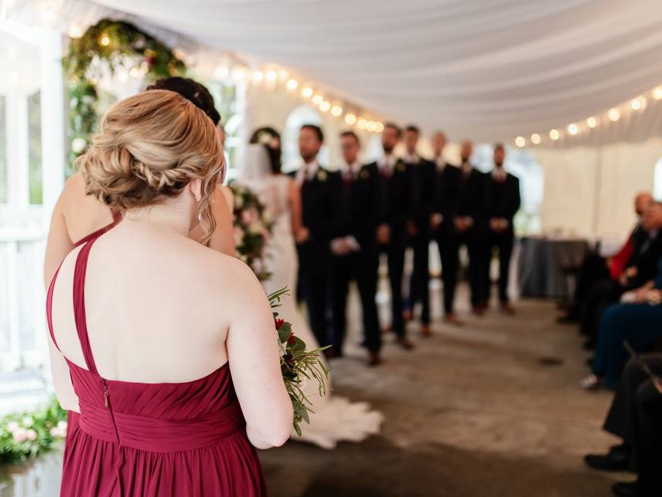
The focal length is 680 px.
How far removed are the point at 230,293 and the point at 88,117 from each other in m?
3.23

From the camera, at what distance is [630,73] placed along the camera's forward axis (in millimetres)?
5076

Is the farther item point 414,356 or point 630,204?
point 630,204

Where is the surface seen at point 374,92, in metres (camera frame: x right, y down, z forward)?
(0.37, -1.32, 5.78)

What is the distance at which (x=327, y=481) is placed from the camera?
10.7ft

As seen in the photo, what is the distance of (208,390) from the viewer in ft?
4.53

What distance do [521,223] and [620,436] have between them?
795 cm

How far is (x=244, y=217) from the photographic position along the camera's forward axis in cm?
393

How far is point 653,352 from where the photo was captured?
4.43 m

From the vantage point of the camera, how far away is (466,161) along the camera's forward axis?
24.8 ft

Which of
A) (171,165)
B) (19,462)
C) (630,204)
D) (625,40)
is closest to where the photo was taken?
(171,165)

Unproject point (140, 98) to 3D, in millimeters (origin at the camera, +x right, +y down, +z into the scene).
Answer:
(-364, -287, 1303)

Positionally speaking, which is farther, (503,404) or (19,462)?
(503,404)

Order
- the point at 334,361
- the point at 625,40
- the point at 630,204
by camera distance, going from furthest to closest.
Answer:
1. the point at 630,204
2. the point at 334,361
3. the point at 625,40

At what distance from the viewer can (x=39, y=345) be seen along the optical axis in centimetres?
425

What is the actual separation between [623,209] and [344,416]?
705 centimetres

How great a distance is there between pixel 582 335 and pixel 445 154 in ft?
17.1

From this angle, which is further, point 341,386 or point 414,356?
point 414,356

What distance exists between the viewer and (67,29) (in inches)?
143

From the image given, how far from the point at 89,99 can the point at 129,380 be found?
126 inches

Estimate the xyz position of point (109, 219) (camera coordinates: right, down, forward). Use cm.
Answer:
(-72, -10, 223)

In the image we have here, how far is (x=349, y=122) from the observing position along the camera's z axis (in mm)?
8216

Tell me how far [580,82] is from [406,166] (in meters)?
1.87
